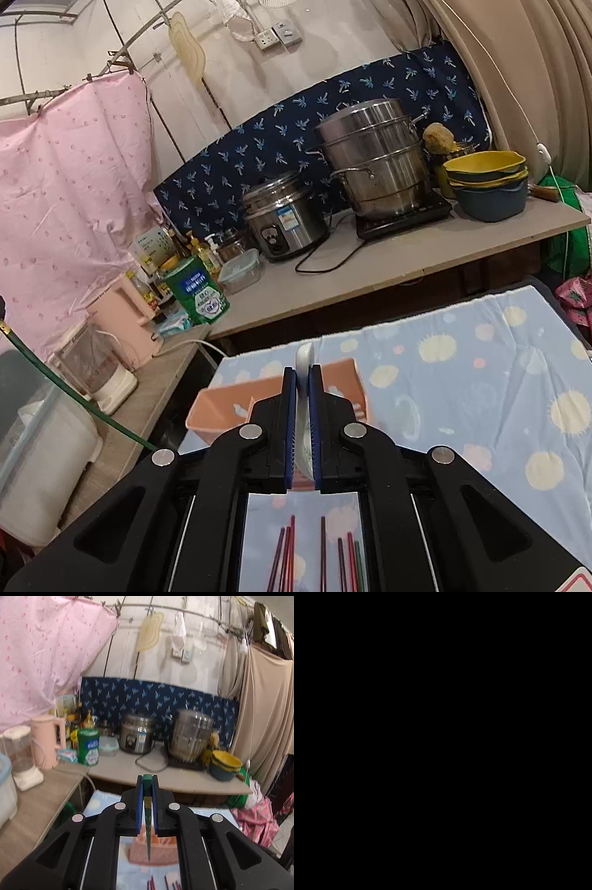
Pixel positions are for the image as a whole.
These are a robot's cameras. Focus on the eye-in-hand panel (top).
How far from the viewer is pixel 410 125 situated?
23.69 inches

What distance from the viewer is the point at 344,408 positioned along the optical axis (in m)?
0.087

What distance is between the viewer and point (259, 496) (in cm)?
29.8

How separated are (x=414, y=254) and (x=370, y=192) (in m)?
0.215

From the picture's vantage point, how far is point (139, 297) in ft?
2.239

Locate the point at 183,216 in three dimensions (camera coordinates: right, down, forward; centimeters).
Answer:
(-53.5, -37.9, 123.1)

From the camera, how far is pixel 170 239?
1.229 meters

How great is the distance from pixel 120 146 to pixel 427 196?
121.5 centimetres

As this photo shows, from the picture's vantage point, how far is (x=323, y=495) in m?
0.271

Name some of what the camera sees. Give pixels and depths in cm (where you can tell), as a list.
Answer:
- green chopstick (73, 393)
- back counter (393, 264): 61.0 cm
- rice cooker (285, 219): 85.5 cm
- steel steamer pot (375, 159): 63.2 cm
- white spoon (303, 360): 12.3 cm

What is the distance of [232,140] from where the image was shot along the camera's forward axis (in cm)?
99.3

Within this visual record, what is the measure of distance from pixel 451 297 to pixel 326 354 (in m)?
0.431

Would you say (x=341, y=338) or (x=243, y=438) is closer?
(x=243, y=438)

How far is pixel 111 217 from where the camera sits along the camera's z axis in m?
0.938

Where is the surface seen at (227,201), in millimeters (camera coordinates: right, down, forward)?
(-300, -412, 1165)

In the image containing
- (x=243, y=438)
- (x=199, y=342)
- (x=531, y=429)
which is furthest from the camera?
(x=199, y=342)

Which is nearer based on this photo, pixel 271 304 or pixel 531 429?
pixel 531 429

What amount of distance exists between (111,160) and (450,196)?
1.277m
